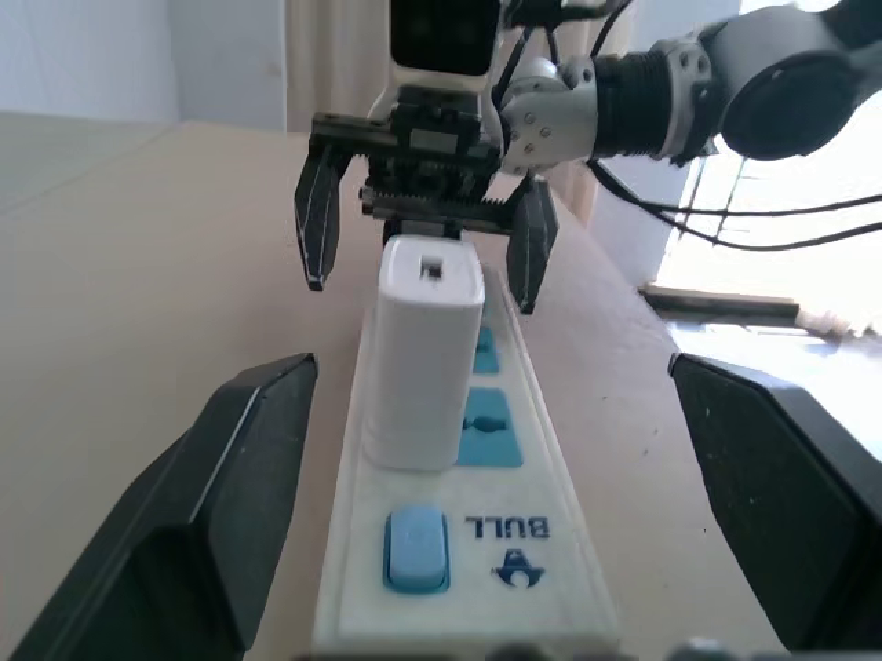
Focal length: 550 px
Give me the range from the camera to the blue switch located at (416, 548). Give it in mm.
105 mm
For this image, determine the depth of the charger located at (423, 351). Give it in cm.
12 cm
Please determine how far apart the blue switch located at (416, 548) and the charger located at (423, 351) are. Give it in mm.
39 mm
